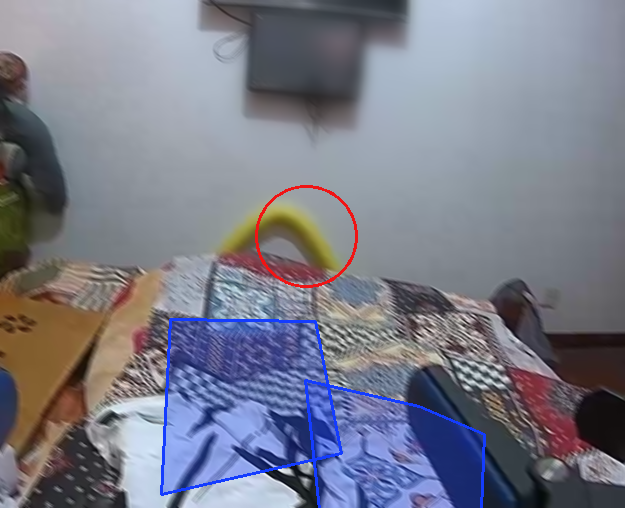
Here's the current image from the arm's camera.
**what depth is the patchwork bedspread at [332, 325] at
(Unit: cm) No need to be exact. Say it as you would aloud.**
eighty-eight centimetres

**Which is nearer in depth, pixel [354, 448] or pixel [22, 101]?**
pixel [354, 448]

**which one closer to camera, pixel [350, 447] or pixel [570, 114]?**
pixel [350, 447]

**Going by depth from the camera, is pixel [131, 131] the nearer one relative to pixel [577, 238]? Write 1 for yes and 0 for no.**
1

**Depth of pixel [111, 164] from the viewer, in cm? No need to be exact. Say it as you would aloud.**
one hundred sixty-five centimetres

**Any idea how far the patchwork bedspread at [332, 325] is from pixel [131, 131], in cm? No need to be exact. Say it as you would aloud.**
one hundred nineteen centimetres

